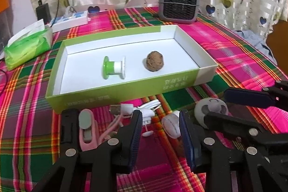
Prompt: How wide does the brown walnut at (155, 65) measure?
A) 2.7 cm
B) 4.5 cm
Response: A

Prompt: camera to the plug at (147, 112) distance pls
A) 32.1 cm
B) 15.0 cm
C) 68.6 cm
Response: B

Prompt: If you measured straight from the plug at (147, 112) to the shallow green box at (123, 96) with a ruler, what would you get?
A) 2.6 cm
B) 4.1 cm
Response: B

